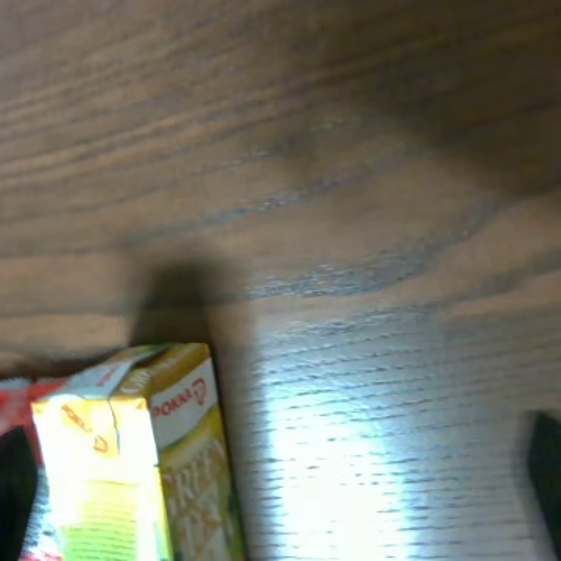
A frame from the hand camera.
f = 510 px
the carton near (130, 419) distance (gripper tips) (cm) = 6.2
